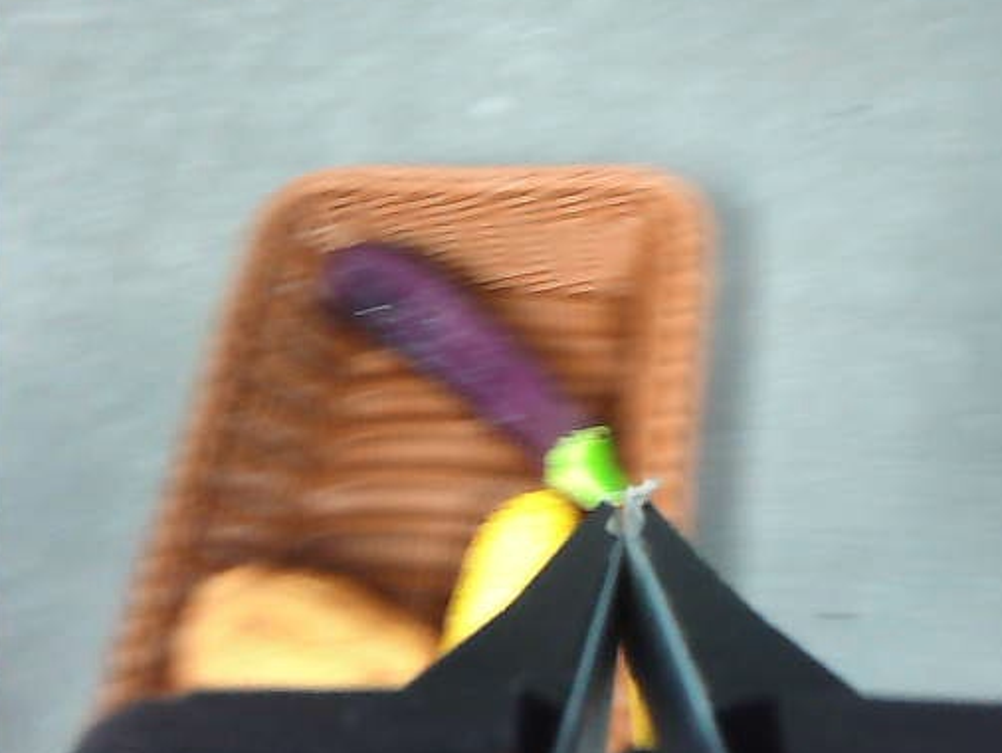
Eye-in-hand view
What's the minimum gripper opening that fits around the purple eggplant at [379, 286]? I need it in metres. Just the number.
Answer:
0.03
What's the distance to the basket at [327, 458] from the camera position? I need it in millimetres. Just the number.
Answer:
393
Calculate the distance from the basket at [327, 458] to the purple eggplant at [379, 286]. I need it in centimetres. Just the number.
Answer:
8
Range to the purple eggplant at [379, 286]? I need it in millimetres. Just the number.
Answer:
379
